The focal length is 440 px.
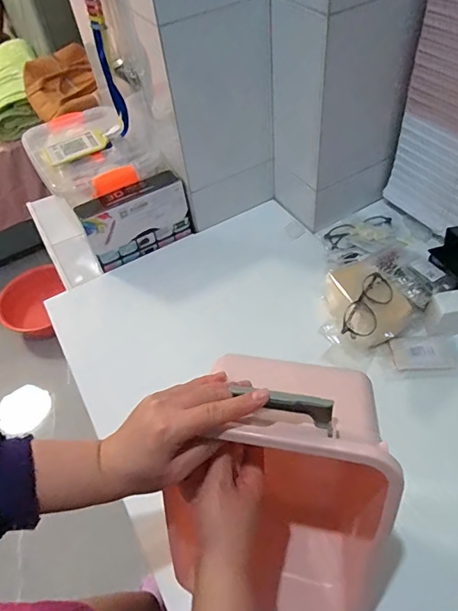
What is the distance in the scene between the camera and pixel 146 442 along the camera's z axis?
352mm

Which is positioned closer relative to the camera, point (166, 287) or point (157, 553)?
point (157, 553)

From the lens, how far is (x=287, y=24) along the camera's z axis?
2.345 feet

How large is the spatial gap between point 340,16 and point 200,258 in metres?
0.48

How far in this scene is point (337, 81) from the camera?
71.7 centimetres

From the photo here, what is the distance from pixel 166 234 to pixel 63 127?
40.3 cm

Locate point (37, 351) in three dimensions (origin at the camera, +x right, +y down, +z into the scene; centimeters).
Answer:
(-82.3, 19.6, 188.8)

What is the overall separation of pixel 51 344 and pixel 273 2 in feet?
5.12

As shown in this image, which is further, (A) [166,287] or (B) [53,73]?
(B) [53,73]

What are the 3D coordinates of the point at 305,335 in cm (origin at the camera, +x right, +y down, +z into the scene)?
(15.3, 6.0, 87.3)

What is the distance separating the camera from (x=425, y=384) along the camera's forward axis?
26.88 inches

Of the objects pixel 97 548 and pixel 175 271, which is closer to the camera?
pixel 175 271

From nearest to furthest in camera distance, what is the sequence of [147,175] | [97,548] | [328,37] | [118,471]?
1. [118,471]
2. [328,37]
3. [147,175]
4. [97,548]

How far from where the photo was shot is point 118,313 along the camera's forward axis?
0.90 m

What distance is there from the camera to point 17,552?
4.184 ft

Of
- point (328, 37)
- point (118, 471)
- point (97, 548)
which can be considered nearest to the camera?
point (118, 471)

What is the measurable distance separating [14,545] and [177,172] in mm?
1160

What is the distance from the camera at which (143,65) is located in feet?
2.85

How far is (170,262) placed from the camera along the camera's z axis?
2.998 ft

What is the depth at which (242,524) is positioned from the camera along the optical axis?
1.182 ft

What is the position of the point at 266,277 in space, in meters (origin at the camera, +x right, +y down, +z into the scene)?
(0.077, -0.057, 0.892)

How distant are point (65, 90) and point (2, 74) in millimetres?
534

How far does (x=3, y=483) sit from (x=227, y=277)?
622mm
